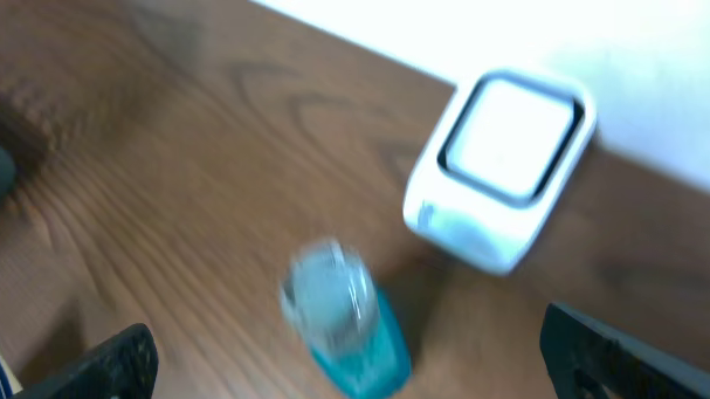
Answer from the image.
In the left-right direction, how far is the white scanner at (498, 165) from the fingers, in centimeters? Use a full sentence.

Compared with the fingertips, the white scanner at (498, 165) sits off to the side by 10.5 centimeters right.

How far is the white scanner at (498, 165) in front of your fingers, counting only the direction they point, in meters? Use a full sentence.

For the fingertips to be even with the white scanner at (498, 165), the arm must advance 0.165 meters.

